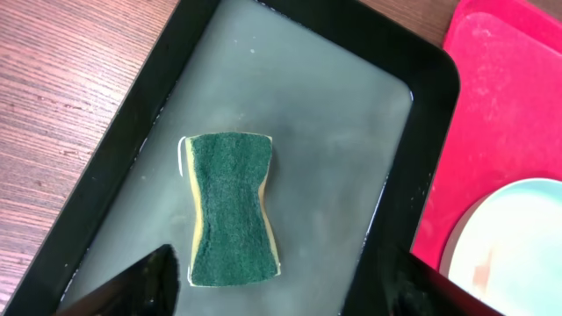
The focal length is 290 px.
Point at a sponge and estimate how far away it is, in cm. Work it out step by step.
Pixel: (234, 260)
Opposite edges: (232, 132), (234, 284)
Apparent size = sqrt((234 - 232)^2 + (284 - 132)^2) = 152 px
Physical size ≈ 8.7 cm
Depth = focal length * physical size / apparent size = 290 * 8.7 / 152 = 16.6 cm
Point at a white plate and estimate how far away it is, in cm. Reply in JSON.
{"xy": [502, 254], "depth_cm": 23.3}
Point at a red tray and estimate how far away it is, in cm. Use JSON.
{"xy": [502, 149], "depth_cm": 24.9}
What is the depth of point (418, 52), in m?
0.204
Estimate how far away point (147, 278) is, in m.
0.075
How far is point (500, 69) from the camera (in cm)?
25.9
